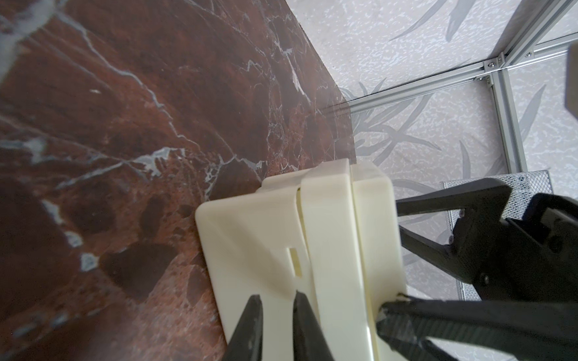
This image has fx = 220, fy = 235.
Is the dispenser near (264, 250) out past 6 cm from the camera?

Yes.

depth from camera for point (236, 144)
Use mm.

Approx. 165 mm.

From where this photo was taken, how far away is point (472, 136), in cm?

Approx. 63.1 cm.

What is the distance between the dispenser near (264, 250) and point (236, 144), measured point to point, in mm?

Approx. 86 mm.

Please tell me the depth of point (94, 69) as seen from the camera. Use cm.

Approx. 8.6 cm.

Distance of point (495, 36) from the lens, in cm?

Approx. 51.5 cm.

